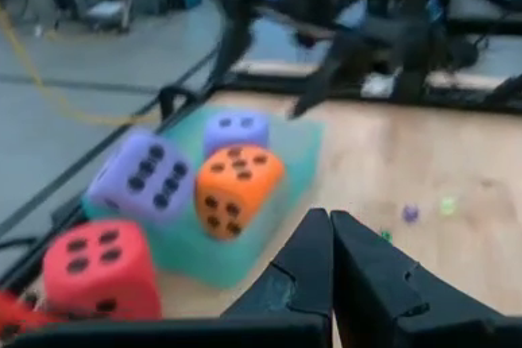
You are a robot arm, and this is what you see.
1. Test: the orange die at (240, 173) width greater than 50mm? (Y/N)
Y
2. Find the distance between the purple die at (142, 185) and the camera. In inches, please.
roughly 16.1in
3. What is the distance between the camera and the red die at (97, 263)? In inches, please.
roughly 12.6in
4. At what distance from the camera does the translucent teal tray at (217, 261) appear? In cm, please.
roughly 40.2cm
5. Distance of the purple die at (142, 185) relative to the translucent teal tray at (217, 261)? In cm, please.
roughly 10.0cm
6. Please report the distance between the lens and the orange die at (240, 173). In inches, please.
roughly 17.5in
